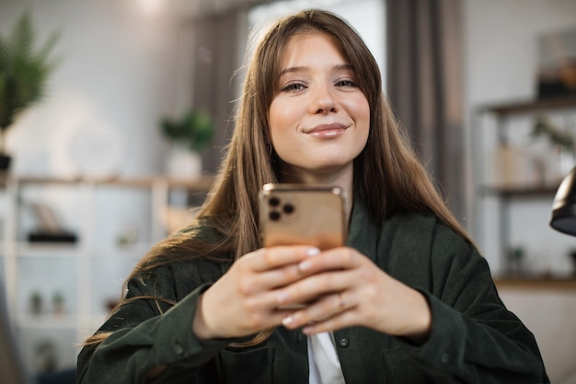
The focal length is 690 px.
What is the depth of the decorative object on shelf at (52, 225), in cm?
437.9
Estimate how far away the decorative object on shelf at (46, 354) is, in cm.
465.6
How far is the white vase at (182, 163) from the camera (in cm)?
474.2
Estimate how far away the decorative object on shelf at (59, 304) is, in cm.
449.6
